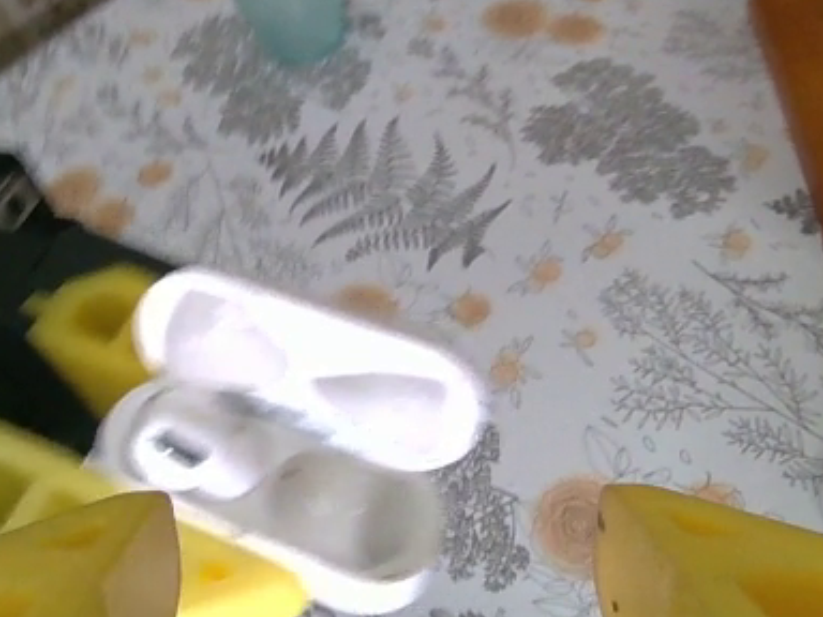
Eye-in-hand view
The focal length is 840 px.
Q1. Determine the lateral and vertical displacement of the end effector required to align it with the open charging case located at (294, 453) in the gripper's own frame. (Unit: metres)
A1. Left 0.015 metres, then down 0.023 metres

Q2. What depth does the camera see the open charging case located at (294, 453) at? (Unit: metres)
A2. Approx. 0.139 metres

